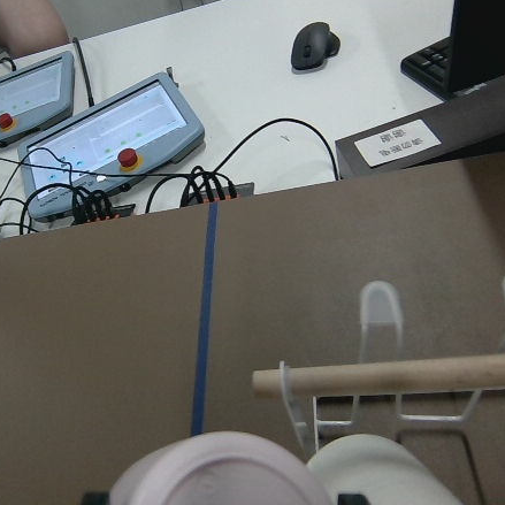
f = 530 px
**Pulled directly away from the camera, would the mouse lead the way ahead of the dowel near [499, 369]?**
yes

**Reading the image from its top edge downward, does the dowel come after the mouse?**
yes

**Scanning this photo from top to bottom, which of the mouse or the dowel do you reach last?**
the dowel

**With the least rotation, the arm should get the dowel off the edge of the image. Should the camera yaw right or left?**
left

